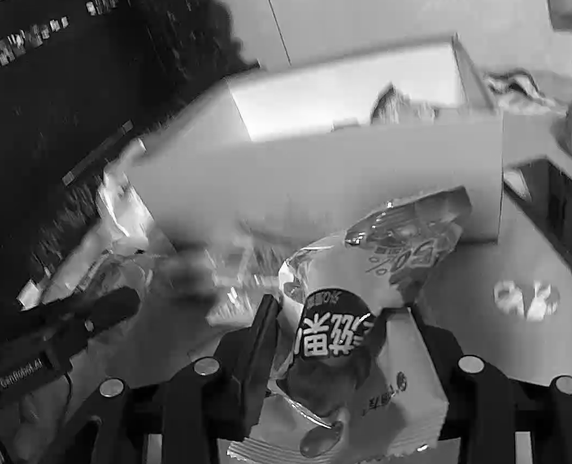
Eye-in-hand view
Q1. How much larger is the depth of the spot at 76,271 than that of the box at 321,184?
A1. 6.6 inches

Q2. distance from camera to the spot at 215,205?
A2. 11.1 inches

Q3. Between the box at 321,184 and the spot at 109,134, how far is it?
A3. 17.3 inches

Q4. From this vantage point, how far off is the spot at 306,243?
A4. 11.0 inches

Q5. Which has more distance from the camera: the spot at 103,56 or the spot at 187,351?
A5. the spot at 103,56

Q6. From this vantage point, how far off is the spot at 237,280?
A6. 9.2 inches

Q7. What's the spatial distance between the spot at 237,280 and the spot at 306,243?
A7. 2.9 inches

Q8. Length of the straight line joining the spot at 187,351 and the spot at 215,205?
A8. 5.0 inches

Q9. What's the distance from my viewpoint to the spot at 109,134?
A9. 19.4 inches

